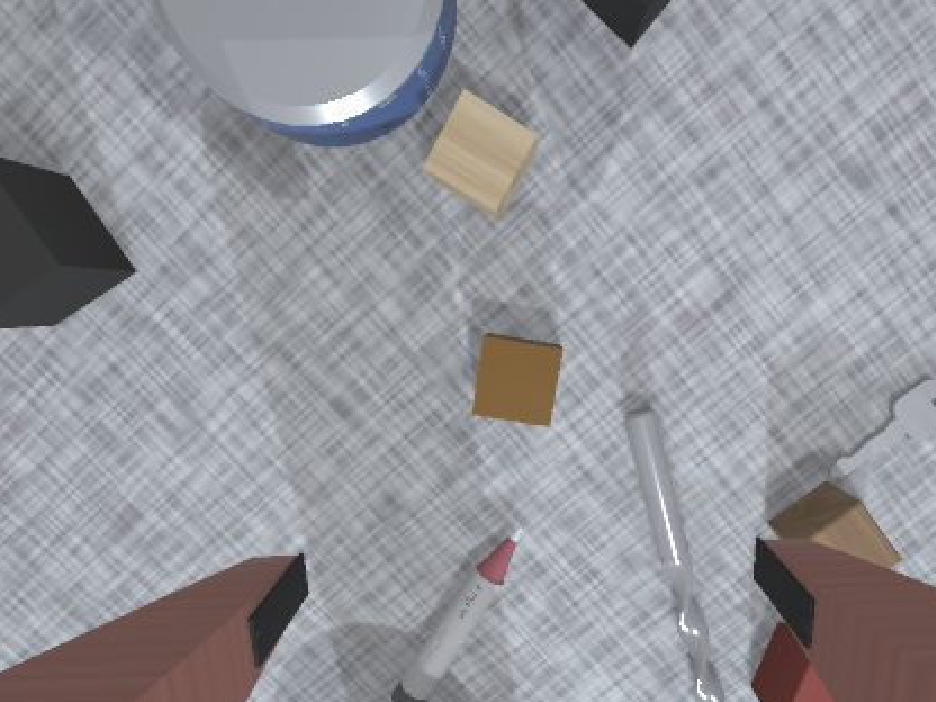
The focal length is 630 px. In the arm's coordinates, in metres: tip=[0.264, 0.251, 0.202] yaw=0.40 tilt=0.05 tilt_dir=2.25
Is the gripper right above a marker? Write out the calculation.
Marker: pixel (453, 628)
Spot straight below the gripper: (531, 420)
Error right in the picture ≈ -0.031 m
Error up in the picture ≈ -0.077 m
Picture right, in the arm's axes = (cos(yaw), sin(yaw)) = (cos(0.40), sin(0.40)) = (0.921, 0.389)
Picture up, in the arm's axes = (-sin(yaw), cos(yaw)) = (-0.389, 0.921)
Move = error right · picture right + error up · picture up = -0.031 · (0.921, 0.389) + (-0.077) · (-0.389, 0.921) = (0.001, -0.083) m
Target = tip + move = (0.264, 0.251) + (0.001, -0.083) = (0.265, 0.168) m
Length of the move = √(0.001² + (-0.083)²) = 0.083 m
Lined up (within 0.02 m)? 0.083 ≥ 0.02, so no
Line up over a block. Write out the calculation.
Block: pixel (518, 379)
Spot straight below the gripper: (531, 420)
Error right in the picture ≈ -0.003 m
Error up in the picture ≈ 0.019 m
Picture right, in the arm's axes = (cos(yaw), sin(yaw)) = (cos(0.40), sin(0.40)) = (0.921, 0.389)
Picture up, in the arm's axes = (-sin(yaw), cos(yaw)) = (-0.389, 0.921)
Move = error right · picture right + error up · picture up = -0.003 · (0.921, 0.389) + 0.019 · (-0.389, 0.921) = (-0.010, 0.016) m
Target = tip + move = (0.264, 0.251) + (-0.010, 0.016) = (0.254, 0.267) m
Length of the move = √((-0.010)² + 0.016²) = 0.019 m
Lined up to begin with (within 0.02 m)? 0.019 < 0.02, so yes
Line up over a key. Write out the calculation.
Key: pixel (905, 421)
Spot straight below the gripper: (531, 420)
Error right in the picture ≈ 0.138 m
Error up in the picture ≈ -0.003 m
Picture right, in the arm's axes = (cos(yaw), sin(yaw)) = (cos(0.40), sin(0.40)) = (0.921, 0.389)
Picture up, in the arm's axes = (-sin(yaw), cos(yaw)) = (-0.389, 0.921)
Move = error right · picture right + error up · picture up = 0.138 · (0.921, 0.389) + (-0.003) · (-0.389, 0.921) = (0.128, 0.051) m
Target = tip + move = (0.264, 0.251) + (0.128, 0.051) = (0.392, 0.302) m
Length of the move = √(0.128² + 0.051²) = 0.138 m
Lined up to begin with (within 0.02 m)? 0.138 ≥ 0.02, so no
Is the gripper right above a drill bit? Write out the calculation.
Drill bit: pixel (673, 552)
Spot straight below the gripper: (531, 420)
Error right in the picture ≈ 0.051 m
Error up in the picture ≈ -0.049 m
Picture right, in the arm's axes = (cos(yaw), sin(yaw)) = (cos(0.40), sin(0.40)) = (0.921, 0.389)
Picture up, in the arm's axes = (-sin(yaw), cos(yaw)) = (-0.389, 0.921)
Move = error right · picture right + error up · picture up = 0.051 · (0.921, 0.389) + (-0.049) · (-0.389, 0.921) = (0.066, -0.025) m
Target = tip + move = (0.264, 0.251) + (0.066, -0.025) = (0.330, 0.226) m
Length of the move = √(0.066² + (-0.025)²) = 0.071 m
Lined up (within 0.02 m)? 0.071 ≥ 0.02, so no
